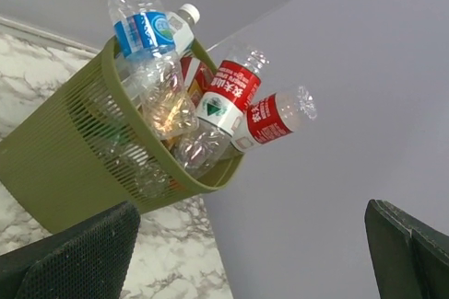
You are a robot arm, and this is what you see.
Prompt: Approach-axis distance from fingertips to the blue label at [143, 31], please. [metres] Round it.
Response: 0.32 metres

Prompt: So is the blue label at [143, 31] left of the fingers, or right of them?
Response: Left

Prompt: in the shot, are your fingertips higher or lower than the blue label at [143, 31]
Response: Lower

